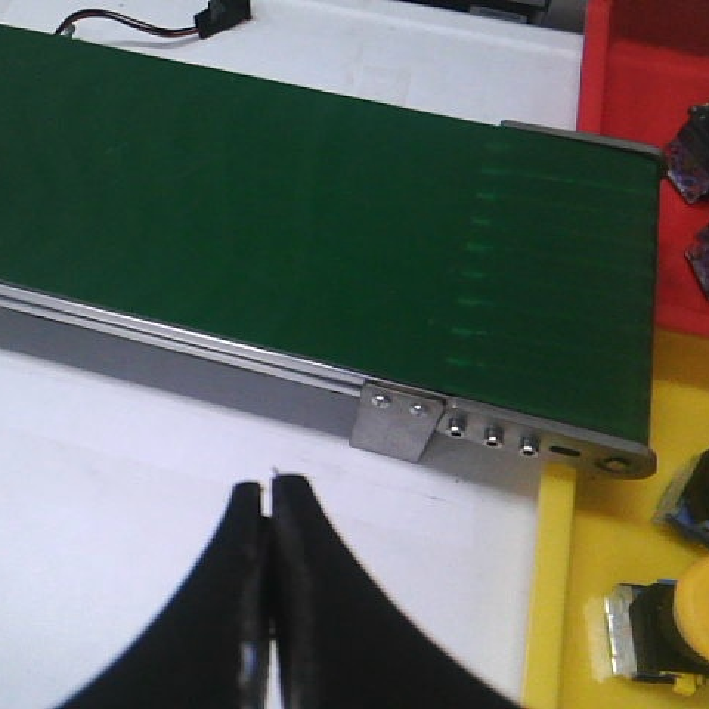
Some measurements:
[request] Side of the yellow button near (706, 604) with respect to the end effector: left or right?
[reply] right
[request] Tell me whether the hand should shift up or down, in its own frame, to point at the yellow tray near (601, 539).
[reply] down
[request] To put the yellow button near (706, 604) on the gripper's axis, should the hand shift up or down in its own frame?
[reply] down
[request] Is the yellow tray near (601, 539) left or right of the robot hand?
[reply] right
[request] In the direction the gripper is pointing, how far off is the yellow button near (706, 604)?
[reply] 3.9 in
